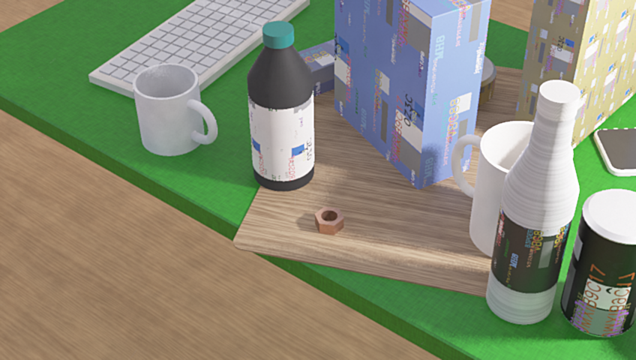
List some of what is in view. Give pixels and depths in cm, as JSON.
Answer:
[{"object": "mug", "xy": [172, 115], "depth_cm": 96.8}, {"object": "can", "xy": [603, 266], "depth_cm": 74.5}]

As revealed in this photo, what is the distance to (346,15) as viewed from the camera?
96.1 centimetres

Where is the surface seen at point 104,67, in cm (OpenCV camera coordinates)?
(-26.1, -13.8, 111.0)

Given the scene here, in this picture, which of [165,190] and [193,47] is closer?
[165,190]

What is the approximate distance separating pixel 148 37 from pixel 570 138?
2.092 ft

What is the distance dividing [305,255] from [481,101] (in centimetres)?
31.7

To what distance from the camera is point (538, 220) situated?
2.393 feet

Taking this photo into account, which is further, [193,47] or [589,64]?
[193,47]

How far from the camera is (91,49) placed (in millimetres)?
1173

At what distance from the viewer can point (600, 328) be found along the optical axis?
2.588ft

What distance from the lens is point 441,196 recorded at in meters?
0.943

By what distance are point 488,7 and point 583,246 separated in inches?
9.60

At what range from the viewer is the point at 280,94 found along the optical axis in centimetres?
87.2

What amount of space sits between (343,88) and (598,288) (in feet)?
1.269

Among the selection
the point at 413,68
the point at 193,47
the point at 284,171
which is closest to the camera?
the point at 413,68

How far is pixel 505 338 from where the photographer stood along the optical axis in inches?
31.49

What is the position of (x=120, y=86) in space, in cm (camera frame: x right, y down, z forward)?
(-23.7, -11.2, 108.5)

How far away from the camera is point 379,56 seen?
3.045ft
